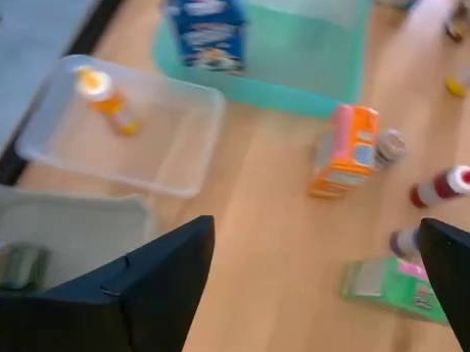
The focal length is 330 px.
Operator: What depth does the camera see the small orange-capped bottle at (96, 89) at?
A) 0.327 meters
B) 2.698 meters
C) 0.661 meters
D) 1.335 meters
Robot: A)
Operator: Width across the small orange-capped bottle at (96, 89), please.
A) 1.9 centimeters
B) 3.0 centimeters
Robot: B)
